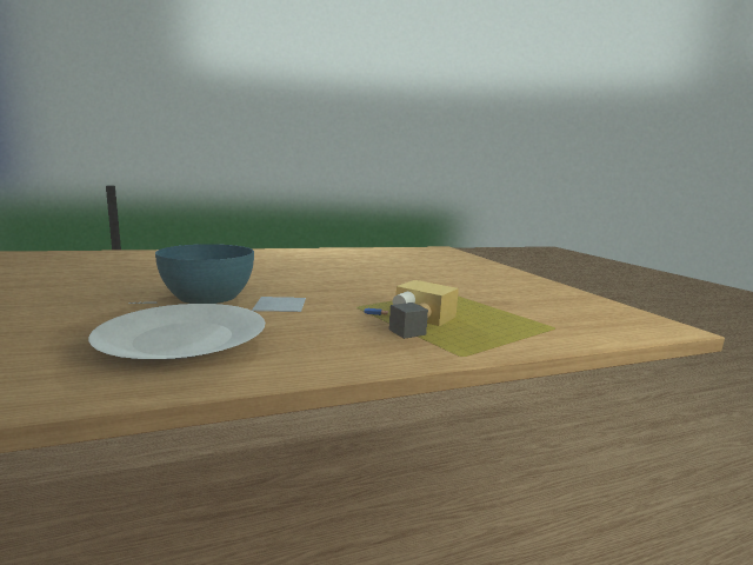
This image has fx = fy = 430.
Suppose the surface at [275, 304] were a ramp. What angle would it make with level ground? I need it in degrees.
roughly 0 degrees

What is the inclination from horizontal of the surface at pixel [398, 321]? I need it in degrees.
roughly 90 degrees

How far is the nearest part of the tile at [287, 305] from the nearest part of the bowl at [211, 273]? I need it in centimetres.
roughly 4 cm

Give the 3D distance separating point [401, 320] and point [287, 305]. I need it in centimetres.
roughly 26 cm

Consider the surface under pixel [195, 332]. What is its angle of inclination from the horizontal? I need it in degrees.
roughly 0 degrees

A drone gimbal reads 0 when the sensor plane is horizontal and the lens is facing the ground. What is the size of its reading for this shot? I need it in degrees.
roughly 76 degrees

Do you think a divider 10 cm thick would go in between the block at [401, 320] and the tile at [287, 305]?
yes

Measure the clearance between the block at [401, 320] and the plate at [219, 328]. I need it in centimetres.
roughly 20 cm

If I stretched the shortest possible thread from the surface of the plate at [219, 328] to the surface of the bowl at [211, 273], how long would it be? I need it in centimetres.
roughly 4 cm

